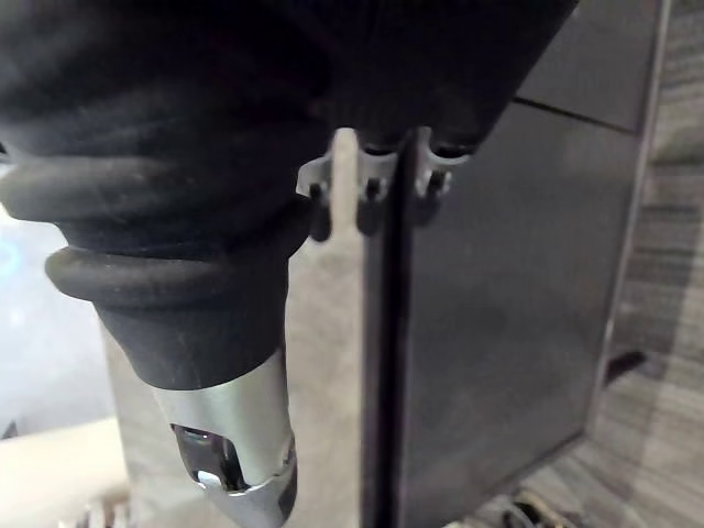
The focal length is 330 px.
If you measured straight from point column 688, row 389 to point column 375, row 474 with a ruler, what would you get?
Somewhere around 531 millimeters.
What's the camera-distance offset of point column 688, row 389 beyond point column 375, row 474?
Looks like 193 millimeters.
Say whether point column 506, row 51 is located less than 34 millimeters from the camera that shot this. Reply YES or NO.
NO
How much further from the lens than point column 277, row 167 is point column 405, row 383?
238 millimeters more distance.
